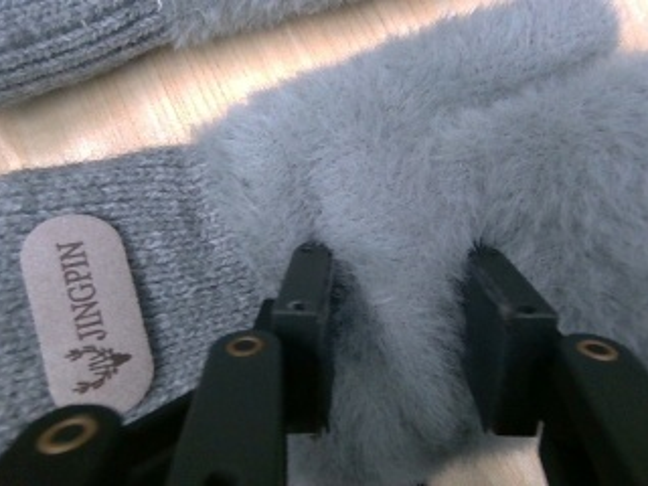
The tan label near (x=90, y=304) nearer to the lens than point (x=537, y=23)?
No
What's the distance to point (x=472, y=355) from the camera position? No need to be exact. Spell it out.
Three inches
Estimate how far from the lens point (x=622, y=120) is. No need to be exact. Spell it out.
Four inches
